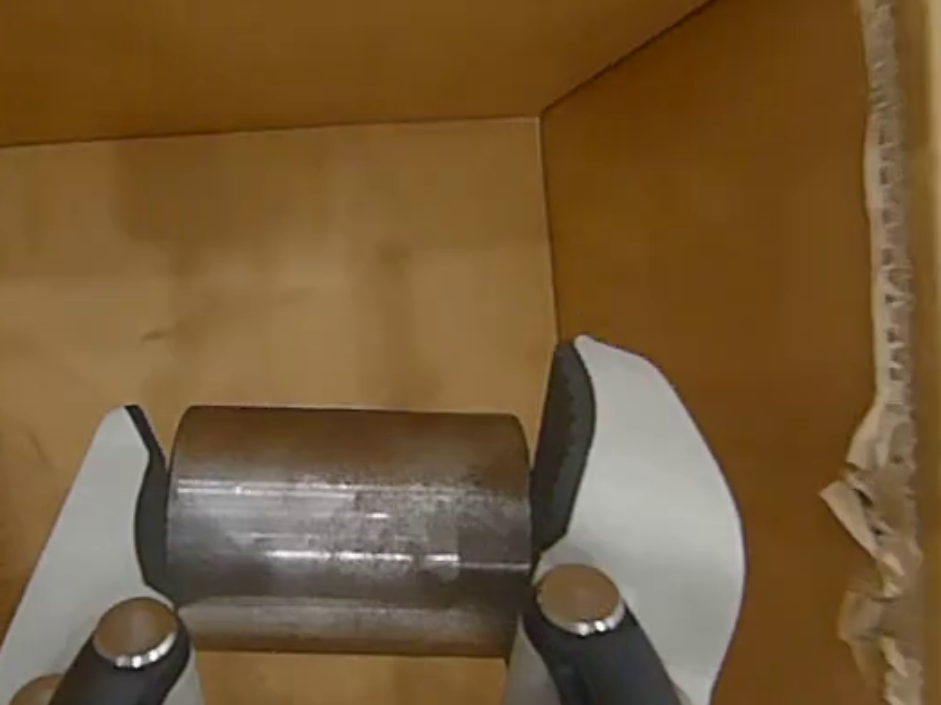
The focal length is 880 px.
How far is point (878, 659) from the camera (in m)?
0.182
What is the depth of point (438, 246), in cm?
30.9
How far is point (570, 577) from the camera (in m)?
0.082
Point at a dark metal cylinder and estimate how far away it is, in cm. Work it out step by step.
Position in the image: (347, 540)
Edge pixels: (338, 654), (346, 407)
Span in the image = √((346 − 338)² + (654 − 407)²) = 247 px
Actual span ≈ 3.2 cm
Depth = focal length × actual span / span in the image = 880 × 3.2 / 247 = 11.4 cm
